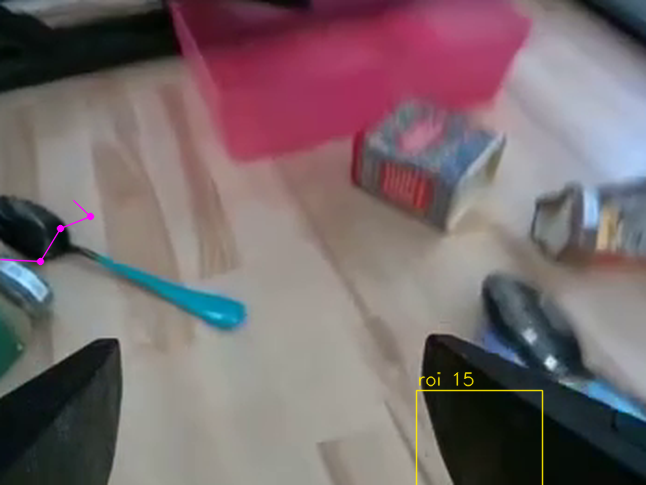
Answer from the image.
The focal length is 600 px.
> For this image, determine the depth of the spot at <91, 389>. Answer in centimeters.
It's roughly 8.1 cm from the lens.
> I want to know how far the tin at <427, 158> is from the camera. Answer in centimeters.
About 41.0 cm.
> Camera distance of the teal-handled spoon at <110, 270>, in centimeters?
Somewhere near 38.8 cm.
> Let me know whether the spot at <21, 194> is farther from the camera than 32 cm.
Yes
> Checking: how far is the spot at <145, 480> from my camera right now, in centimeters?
I'd say 29.6 cm.
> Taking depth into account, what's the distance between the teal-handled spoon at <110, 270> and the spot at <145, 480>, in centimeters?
Looks like 14.8 cm.
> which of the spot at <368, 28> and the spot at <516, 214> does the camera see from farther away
The spot at <368, 28> is the more distant one.
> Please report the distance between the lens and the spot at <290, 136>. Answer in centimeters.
Roughly 46.6 cm.
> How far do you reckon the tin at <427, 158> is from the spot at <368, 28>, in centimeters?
I'd say 24.7 cm.
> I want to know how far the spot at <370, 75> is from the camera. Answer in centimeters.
Approximately 45.0 cm.
